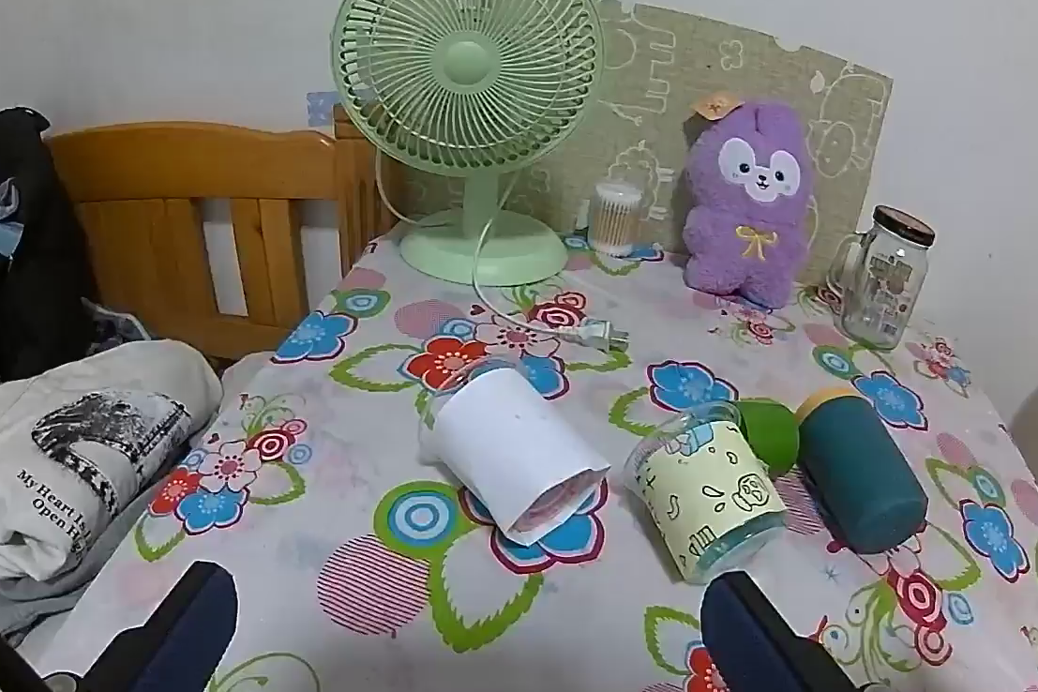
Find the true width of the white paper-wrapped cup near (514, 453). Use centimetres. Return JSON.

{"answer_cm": 6.2}

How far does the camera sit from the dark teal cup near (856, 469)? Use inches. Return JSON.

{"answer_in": 11.4}

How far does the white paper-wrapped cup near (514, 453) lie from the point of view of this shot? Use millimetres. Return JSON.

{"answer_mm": 280}

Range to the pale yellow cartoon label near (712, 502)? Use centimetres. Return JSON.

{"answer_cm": 25.7}

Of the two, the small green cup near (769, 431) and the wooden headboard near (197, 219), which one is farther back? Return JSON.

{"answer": "wooden headboard"}

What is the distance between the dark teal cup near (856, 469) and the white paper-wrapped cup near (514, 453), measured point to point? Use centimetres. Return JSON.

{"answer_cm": 21.5}

